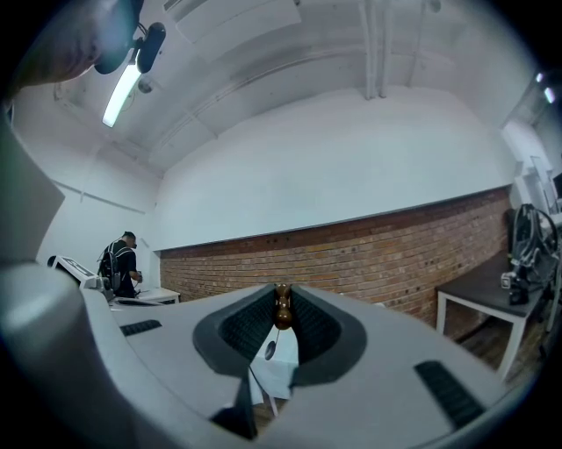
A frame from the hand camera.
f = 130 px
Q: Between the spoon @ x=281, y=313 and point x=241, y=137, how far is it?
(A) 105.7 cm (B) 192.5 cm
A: B
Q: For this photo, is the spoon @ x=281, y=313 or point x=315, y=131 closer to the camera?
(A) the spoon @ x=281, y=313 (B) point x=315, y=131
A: A
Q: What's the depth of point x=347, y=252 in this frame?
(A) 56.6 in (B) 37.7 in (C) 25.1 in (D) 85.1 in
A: B
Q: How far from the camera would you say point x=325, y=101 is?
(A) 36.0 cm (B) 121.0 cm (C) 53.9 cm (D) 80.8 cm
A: B
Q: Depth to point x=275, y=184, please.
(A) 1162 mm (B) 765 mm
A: A
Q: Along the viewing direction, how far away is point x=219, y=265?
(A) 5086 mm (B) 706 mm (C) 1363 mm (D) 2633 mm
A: C
